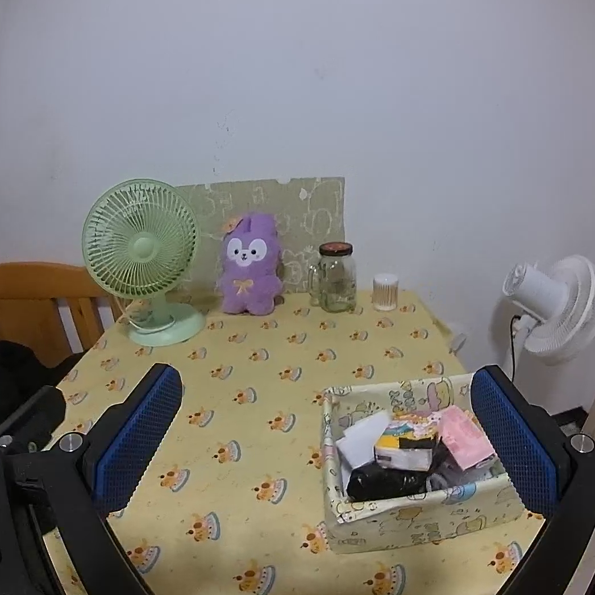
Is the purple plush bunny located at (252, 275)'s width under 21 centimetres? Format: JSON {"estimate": true}
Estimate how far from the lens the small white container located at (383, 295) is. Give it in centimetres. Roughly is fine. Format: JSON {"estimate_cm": 76}
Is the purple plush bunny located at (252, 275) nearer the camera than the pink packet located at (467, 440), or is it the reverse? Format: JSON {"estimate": "pink packet"}
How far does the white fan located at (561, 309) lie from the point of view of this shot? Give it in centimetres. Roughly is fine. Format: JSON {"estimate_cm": 71}
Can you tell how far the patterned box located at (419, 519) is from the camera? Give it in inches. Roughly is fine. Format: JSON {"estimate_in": 9}
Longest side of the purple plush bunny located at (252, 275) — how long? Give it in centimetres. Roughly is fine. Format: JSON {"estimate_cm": 23}
